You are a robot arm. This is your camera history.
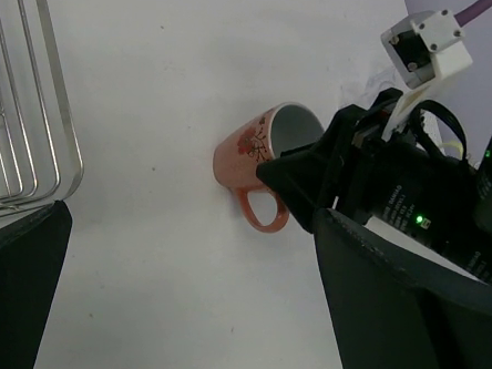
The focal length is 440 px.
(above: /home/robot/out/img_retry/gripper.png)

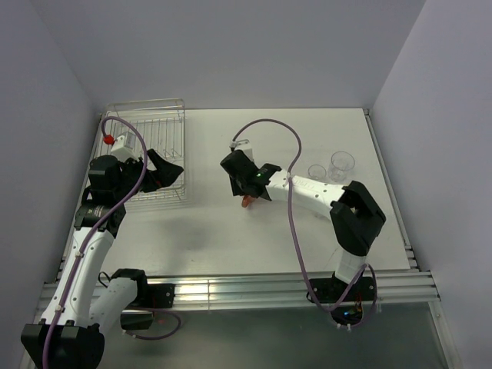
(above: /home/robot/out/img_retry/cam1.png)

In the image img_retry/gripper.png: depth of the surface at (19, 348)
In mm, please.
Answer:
roughly 110 millimeters
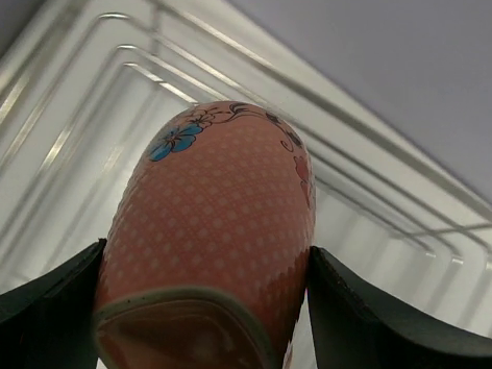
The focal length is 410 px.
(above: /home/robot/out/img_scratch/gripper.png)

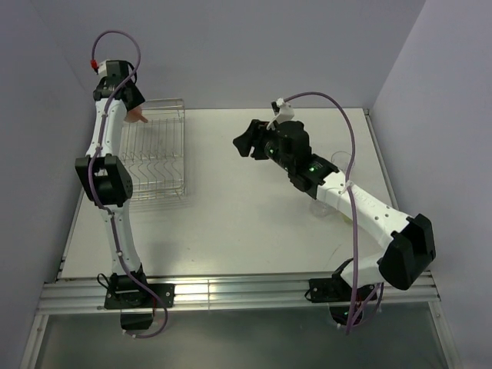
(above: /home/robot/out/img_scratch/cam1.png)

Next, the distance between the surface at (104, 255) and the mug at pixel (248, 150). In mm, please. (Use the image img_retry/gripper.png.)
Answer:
roughly 158 millimeters
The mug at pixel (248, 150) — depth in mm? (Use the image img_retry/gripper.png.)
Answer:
roughly 399 millimeters
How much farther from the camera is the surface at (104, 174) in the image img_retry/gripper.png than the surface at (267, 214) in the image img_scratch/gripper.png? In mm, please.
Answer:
252 millimeters
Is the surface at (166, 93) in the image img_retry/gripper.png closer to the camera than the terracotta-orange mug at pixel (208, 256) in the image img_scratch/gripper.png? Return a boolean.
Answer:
false
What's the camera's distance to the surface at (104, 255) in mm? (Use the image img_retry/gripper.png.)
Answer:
roughly 367 millimeters
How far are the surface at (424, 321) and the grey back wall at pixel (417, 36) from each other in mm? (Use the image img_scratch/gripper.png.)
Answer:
roughly 209 millimeters
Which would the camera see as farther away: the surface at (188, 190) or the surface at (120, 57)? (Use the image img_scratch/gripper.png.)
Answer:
the surface at (120, 57)
